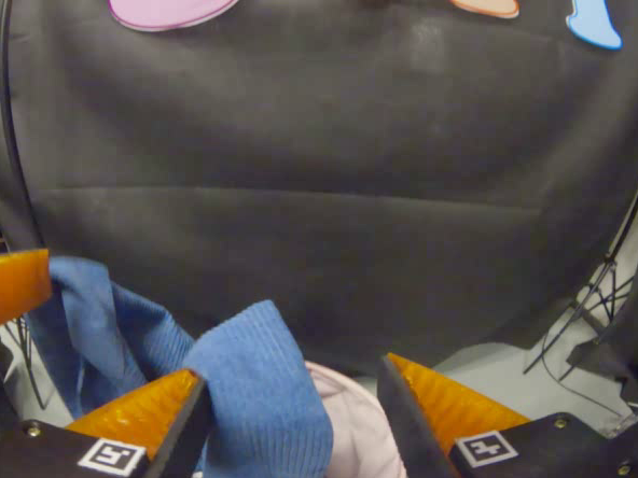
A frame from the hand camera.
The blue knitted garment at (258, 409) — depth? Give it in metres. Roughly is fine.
0.12
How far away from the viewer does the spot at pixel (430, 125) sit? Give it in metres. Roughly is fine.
0.49
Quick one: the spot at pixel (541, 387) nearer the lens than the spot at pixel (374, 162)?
No
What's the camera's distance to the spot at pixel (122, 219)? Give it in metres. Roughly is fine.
0.57
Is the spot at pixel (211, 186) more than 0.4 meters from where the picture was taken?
Yes
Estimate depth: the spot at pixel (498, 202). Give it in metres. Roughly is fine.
0.58
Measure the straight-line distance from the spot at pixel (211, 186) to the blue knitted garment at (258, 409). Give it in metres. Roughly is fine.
0.47
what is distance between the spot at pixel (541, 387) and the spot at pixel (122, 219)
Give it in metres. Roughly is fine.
1.66
